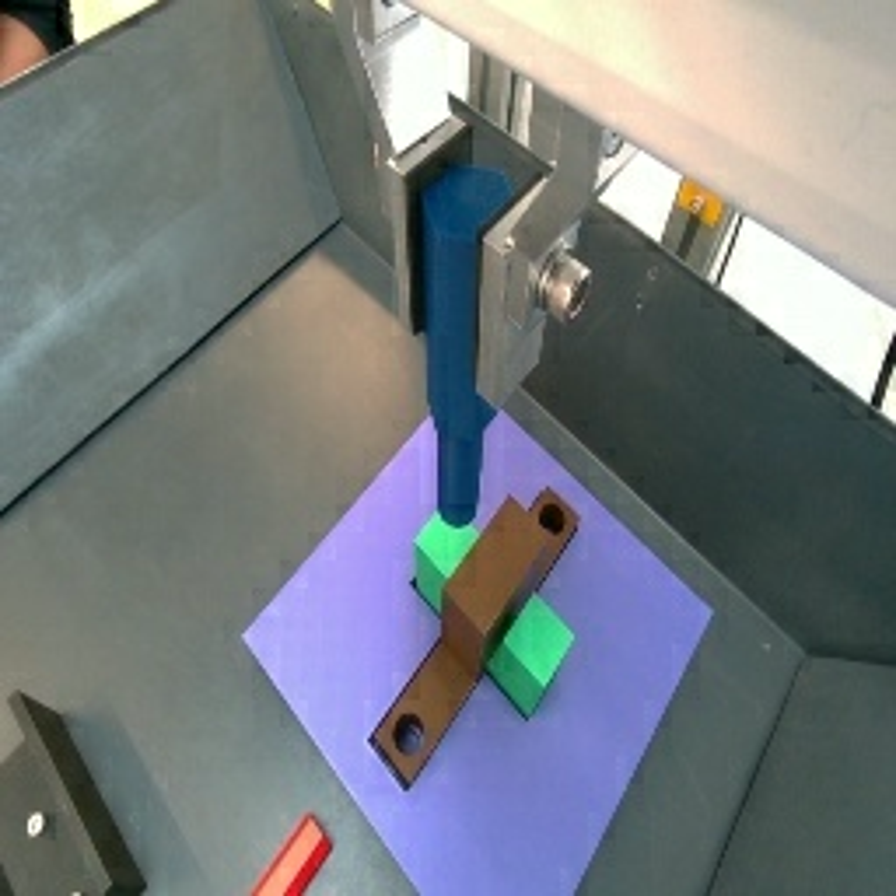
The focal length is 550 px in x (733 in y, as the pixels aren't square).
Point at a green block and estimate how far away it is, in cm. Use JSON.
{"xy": [530, 652], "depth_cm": 30.9}
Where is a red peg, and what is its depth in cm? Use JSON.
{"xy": [292, 859], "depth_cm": 34.3}
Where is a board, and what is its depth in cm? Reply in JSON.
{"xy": [369, 635], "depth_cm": 36.8}
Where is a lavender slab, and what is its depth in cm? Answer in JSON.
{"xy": [351, 614], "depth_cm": 37.3}
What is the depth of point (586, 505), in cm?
41.0
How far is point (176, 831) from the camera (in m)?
0.366
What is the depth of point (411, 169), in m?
0.125
